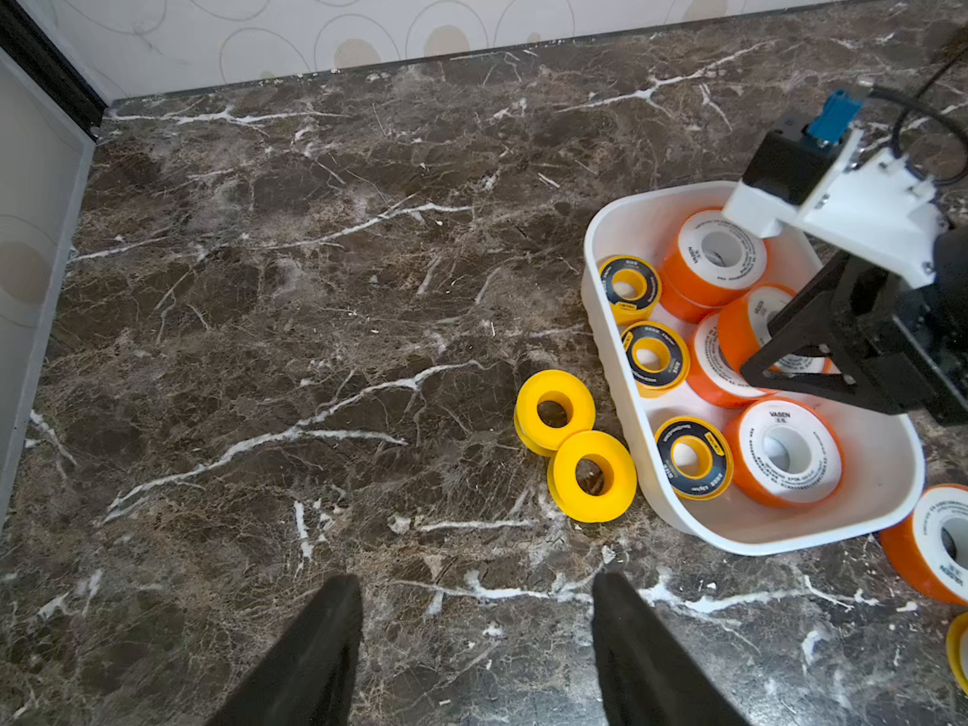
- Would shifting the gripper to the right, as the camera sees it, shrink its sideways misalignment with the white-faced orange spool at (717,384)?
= yes
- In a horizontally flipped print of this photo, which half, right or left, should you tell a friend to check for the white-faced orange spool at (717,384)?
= left
